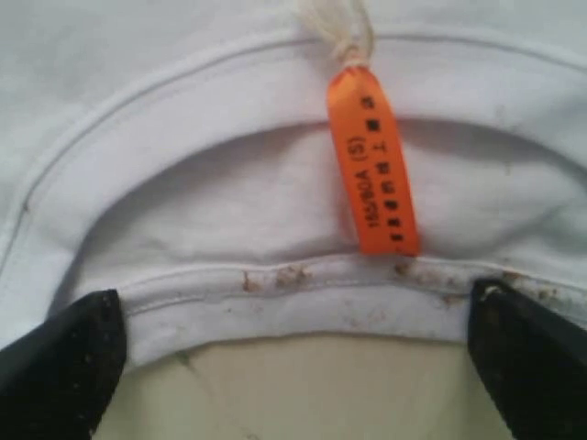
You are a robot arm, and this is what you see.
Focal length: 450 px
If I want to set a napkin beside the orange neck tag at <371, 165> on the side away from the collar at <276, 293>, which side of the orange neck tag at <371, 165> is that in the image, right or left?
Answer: right
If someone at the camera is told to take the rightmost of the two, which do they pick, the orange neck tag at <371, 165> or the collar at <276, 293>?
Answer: the orange neck tag
